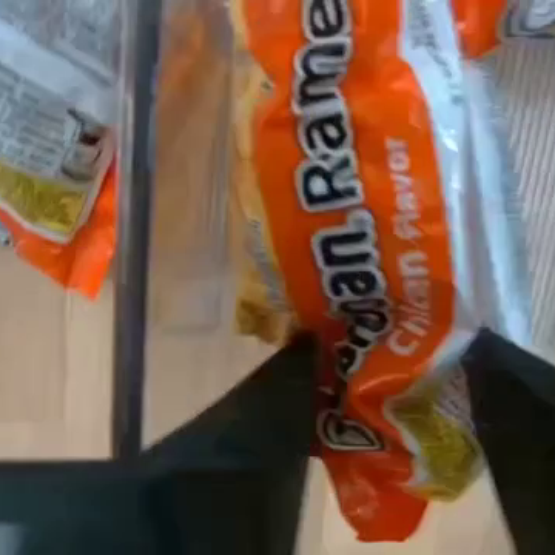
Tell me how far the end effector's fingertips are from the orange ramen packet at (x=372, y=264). 2.9 cm.
